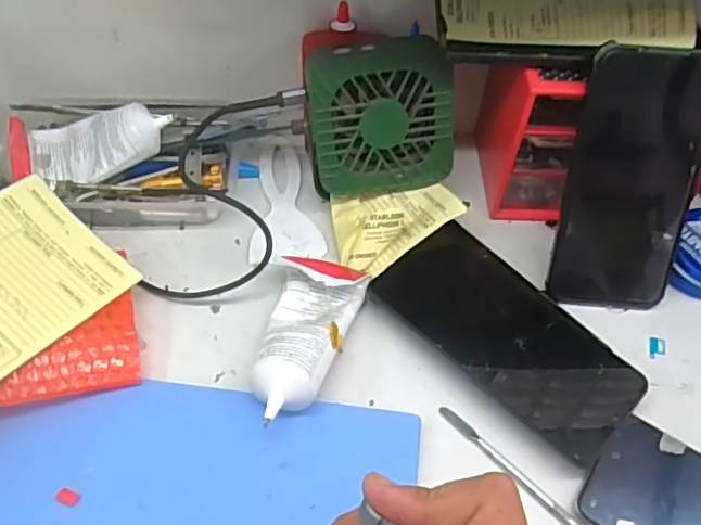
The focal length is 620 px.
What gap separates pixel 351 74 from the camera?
40.4 centimetres

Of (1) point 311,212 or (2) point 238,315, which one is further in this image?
(1) point 311,212

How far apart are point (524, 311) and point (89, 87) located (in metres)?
0.369

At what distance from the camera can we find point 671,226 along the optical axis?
403 millimetres

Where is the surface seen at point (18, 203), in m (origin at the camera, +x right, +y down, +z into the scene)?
(-0.214, -0.038, 0.401)

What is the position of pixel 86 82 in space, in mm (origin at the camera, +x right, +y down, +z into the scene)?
(-205, -139, 482)

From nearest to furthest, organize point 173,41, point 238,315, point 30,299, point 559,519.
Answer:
1. point 559,519
2. point 30,299
3. point 238,315
4. point 173,41

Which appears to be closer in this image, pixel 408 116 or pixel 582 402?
pixel 582 402

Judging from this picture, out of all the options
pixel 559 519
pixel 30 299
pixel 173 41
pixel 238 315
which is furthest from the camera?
pixel 173 41

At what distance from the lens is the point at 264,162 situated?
0.496m

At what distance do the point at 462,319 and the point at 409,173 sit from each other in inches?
4.58

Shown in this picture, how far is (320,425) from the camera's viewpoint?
359 mm

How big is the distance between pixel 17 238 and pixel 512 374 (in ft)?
1.040

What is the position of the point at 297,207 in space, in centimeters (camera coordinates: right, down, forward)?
(-4.0, -4.1, 46.9)

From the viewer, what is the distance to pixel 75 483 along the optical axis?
0.334 meters

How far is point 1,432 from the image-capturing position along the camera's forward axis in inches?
13.75

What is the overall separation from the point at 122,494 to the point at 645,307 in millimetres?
345

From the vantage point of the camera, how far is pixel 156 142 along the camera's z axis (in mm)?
456

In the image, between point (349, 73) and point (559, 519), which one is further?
point (349, 73)

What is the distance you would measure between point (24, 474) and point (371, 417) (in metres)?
0.192

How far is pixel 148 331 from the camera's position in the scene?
401 millimetres

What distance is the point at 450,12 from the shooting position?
1.320 feet

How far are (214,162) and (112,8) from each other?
12.5 centimetres
